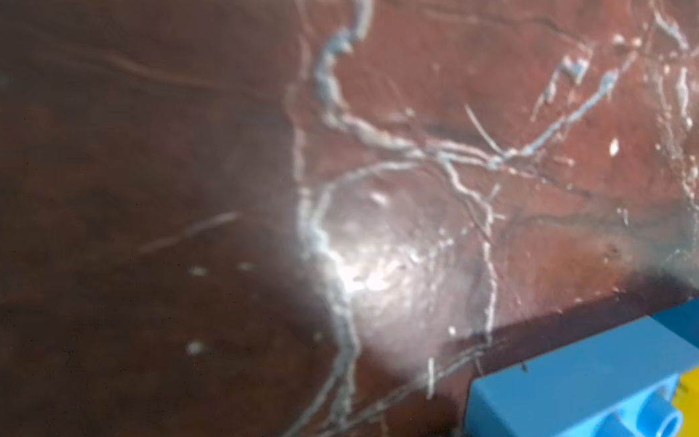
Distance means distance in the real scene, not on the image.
Going straight from pixel (0, 166) to pixel (648, 311) covers 14 centimeters.
Of pixel (648, 311) and pixel (0, 166), nearest the camera position is pixel (0, 166).
The estimated depth of pixel (607, 303) from the camera is 10 centimeters.
distance from pixel (370, 164) to pixel (518, 66) is roughly 3 centimeters
The range from the camera to pixel (370, 164) is 7 centimeters.
The range from the camera to pixel (518, 66) is 7 centimeters.
